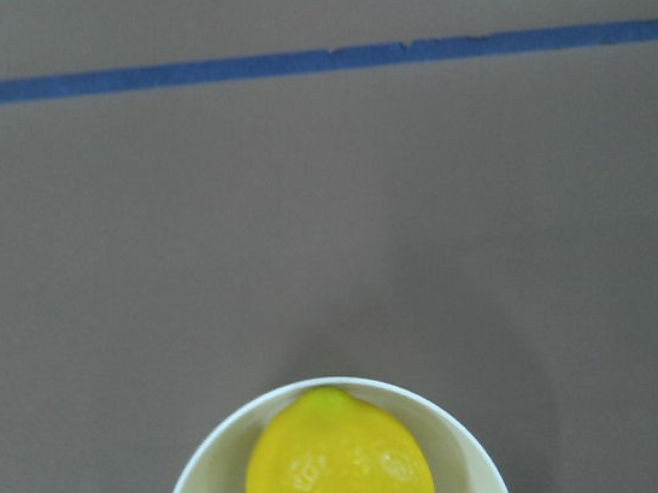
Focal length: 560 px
Figure out whether the point at (432, 422) or the point at (303, 285) is nearer the camera.

the point at (432, 422)

depth of the point at (489, 281)
[centimetres]

~23.7 cm

Estimate how far from the lens the point at (3, 200) is. [centimetres]

~23.2 cm

